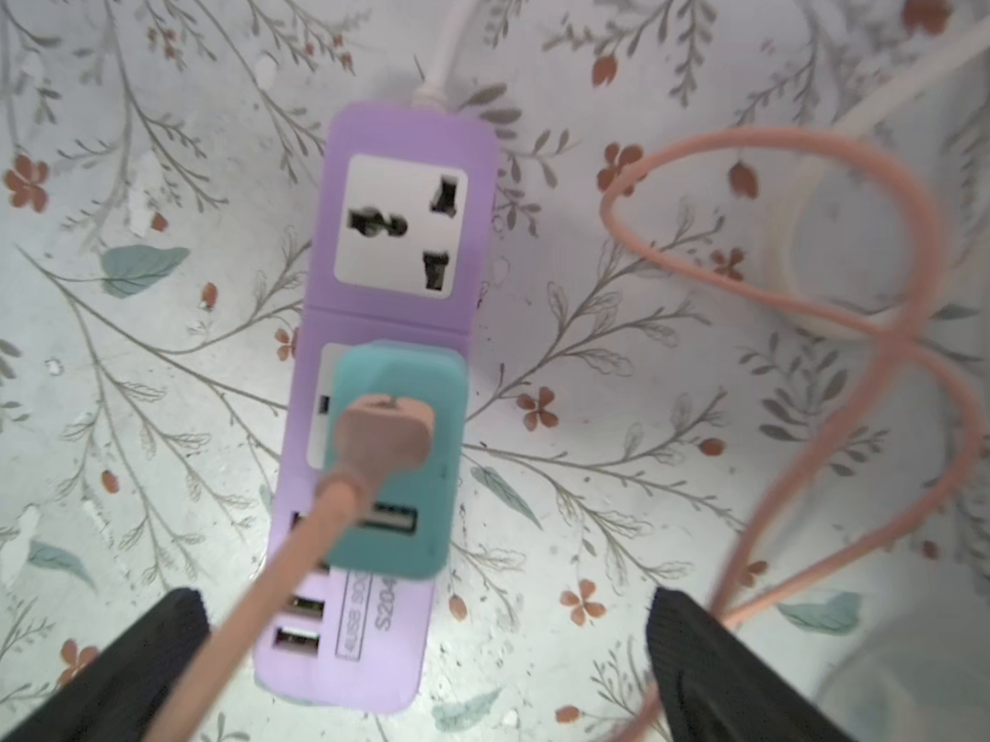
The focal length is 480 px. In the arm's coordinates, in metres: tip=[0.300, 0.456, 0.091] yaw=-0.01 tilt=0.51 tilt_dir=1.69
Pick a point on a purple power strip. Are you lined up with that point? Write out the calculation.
Purple power strip: pixel (400, 132)
Where the gripper would land: (445, 515)
Offset right in the image ≈ -0.010 m
Offset up in the image ≈ 0.106 m
Image right, in the arm's axes = (cos(yaw), sin(yaw)) = (cos(-0.01), sin(-0.01)) = (1.000, -0.010)
Image up, in the arm's axes = (-sin(yaw), cos(yaw)) = (0.010, 1.000)
Move = offset right × image right + offset up × image up = -0.010 × (1.000, -0.010) + 0.106 × (0.010, 1.000) = (-0.009, 0.106) m
Target = tip + move = (0.300, 0.456) + (-0.009, 0.106) = (0.291, 0.562) m
Length of the move = √((-0.009)² + 0.106²) = 0.106 m
Lined up (within 0.02 m)? 0.106 ≥ 0.02, so no
